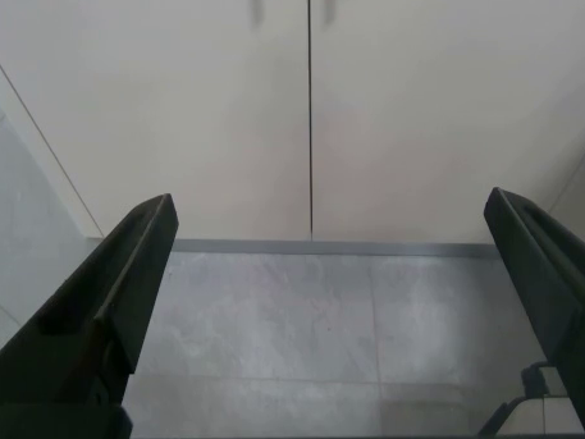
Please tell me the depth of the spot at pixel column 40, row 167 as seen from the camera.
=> 71.2 centimetres
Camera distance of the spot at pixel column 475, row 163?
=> 65.7 centimetres
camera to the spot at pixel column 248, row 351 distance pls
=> 82.0 centimetres
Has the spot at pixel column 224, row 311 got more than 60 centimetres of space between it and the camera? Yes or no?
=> yes
